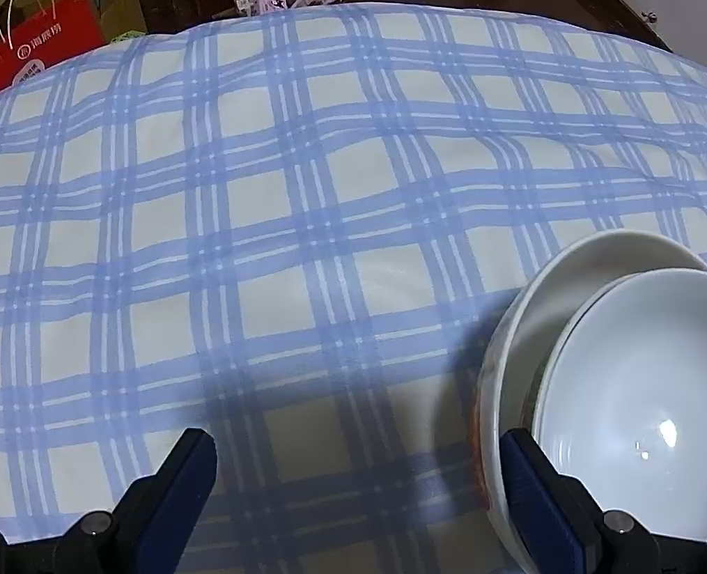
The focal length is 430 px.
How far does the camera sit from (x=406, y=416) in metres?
0.156

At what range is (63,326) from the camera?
0.527ft

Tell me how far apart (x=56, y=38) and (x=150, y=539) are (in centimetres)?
83.5

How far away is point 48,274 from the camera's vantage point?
0.169 metres

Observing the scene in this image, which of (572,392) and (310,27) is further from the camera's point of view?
(310,27)

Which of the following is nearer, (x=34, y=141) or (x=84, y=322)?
(x=84, y=322)

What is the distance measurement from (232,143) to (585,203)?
0.605ft

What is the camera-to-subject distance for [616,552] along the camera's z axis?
0.186ft

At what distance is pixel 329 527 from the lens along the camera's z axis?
139mm

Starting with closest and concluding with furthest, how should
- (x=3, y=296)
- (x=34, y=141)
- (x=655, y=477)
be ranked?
(x=655, y=477) → (x=3, y=296) → (x=34, y=141)

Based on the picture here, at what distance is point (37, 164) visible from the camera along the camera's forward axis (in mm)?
192

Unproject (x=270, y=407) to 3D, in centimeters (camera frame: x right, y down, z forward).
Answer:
(-3.2, 4.5, 15.6)

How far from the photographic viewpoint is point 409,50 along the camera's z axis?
0.232 m

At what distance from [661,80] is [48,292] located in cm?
44.9

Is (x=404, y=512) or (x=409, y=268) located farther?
(x=409, y=268)

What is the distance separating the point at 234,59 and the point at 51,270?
157 millimetres

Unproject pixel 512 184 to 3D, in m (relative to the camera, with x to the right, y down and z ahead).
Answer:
(0.077, -0.051, 0.195)

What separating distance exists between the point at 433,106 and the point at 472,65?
2.14 inches

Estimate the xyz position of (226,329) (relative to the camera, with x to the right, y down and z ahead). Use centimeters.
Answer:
(-5.2, 1.7, 16.8)

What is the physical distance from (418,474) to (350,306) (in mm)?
71

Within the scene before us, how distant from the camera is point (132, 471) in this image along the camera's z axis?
0.464 ft

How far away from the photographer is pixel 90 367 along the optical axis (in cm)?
15.6

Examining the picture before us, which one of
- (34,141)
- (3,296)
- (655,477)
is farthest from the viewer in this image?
(34,141)
